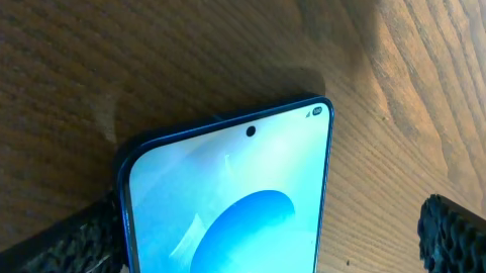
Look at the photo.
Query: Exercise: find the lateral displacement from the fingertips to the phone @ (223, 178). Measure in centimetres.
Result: For the fingers to line up with the phone @ (223, 178), the hand should shift 1.4 cm left.
